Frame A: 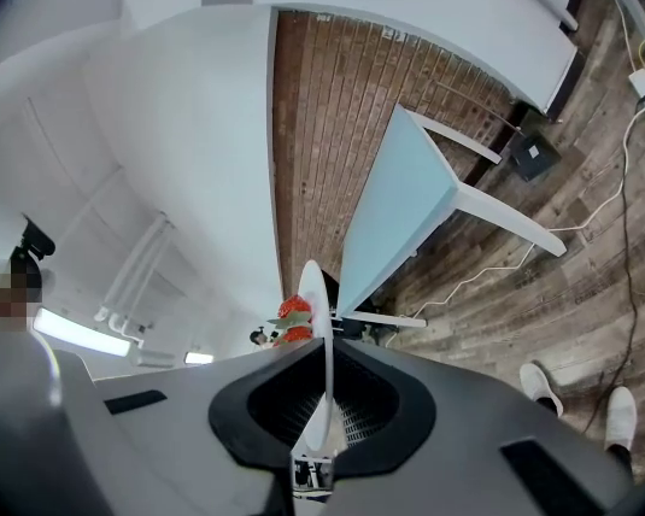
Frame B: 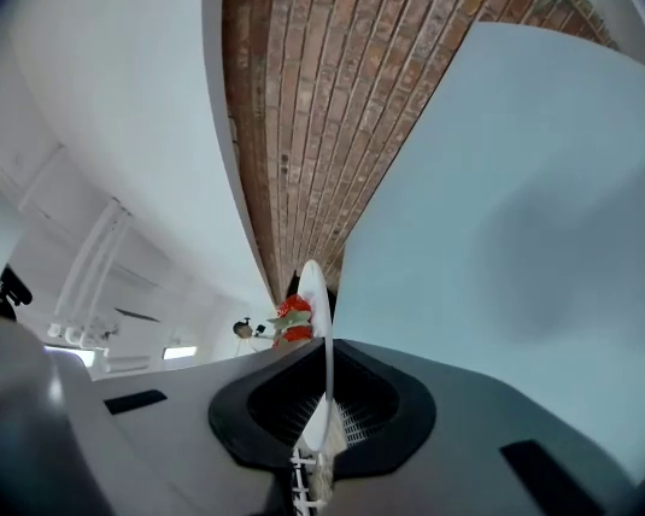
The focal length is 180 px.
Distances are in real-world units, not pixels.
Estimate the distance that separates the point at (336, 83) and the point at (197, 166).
approx. 70 cm

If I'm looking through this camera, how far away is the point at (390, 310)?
approx. 39 cm

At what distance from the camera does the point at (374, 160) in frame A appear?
approx. 106 cm

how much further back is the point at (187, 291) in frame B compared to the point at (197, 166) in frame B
approx. 264 cm

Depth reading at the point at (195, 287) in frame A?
approx. 300 cm

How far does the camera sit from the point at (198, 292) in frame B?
approx. 378 cm

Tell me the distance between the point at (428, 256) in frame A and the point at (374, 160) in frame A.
approx. 97 cm

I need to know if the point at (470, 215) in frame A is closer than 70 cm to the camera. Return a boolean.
false

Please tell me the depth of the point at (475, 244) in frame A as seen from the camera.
approx. 96 cm

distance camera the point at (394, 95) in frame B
approx. 42 cm

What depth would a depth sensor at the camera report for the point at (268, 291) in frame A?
approx. 305 cm

